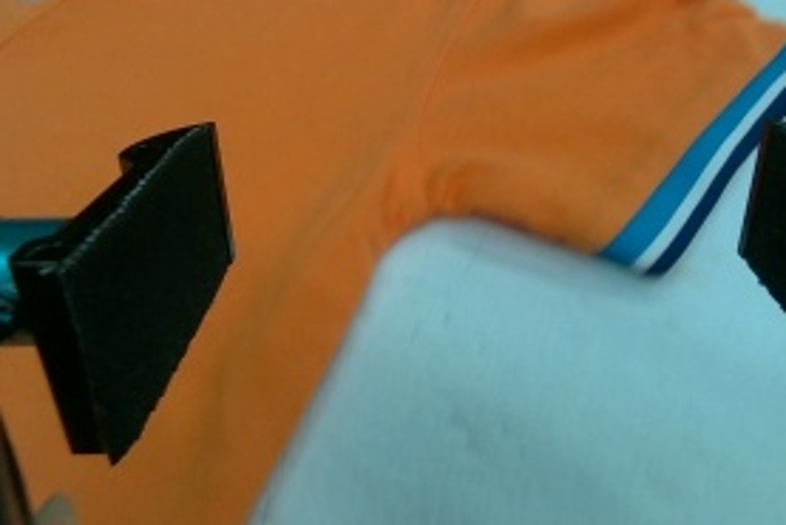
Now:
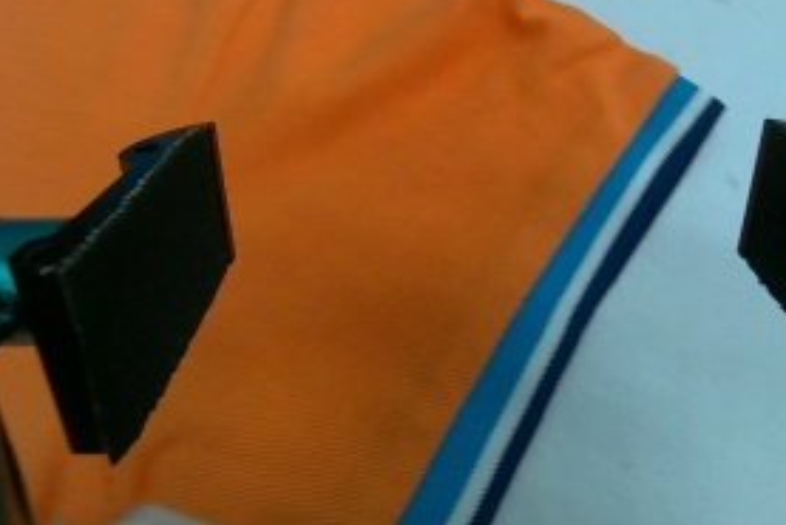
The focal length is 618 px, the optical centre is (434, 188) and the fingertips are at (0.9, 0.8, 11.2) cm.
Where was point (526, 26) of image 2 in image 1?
out of view
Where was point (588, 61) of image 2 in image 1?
[734, 18]
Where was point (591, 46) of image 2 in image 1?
[737, 10]
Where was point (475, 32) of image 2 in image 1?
[648, 1]
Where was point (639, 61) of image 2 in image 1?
[770, 23]
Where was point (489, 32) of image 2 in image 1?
[660, 1]
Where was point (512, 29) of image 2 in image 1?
out of view
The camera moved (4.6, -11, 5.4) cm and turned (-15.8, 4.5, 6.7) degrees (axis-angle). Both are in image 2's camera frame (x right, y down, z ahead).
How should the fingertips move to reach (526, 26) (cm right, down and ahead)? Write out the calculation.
Same point in image 1: out of view, so can't triangulate
Estimated depth ≈ 17.2 cm
Right of the camera = (x - centre x) · depth / focal length = (526 - 434) · 17.2 / 618 = 2.6 cm
Down from the camera = (y - centre y) · depth / focal length = (26 - 188) · 17.2 / 618 = -4.5 cm
Offset = (right, down, depth) - fingertips = (2.6, -4.5, 17.2) - (0.9, 0.8, 11.2) = (1.7, -5.3, 6.0) cm
Between the fingers? no
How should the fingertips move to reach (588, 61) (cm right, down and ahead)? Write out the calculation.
Same point in image 1: (734, 18)
Lens distortion: small
With the camera's turn undone = (734, 18) rotated by (15.8, -4.5, -6.7) degrees = (677, -212)
Disparity in y = -212 - 61 = -273 px
Pixels from centre = -212 - 188 = -400 px
Depth = (focal length · move down - pixels from centre · move ahead) / disparity = (618 · (-11) - (-400) · 5.4) / (-273) = (-6798 - (-2160)) / (-273) = -4638 / (-273) = 17.0 cm
Right of the camera = (x - centre x) · depth / focal length = (588 - 434) · 17.0 / 618 = 4.2 cm
Down from the camera = (y - centre y) · depth / focal length = (61 - 188) · 17.0 / 618 = -3.5 cm
Offset = (right, down, depth) - fingertips = (4.2, -3.5, 17.0) - (0.9, 0.8, 11.2) = (3.3, -4.3, 5.8) cm
Between the fingers? no
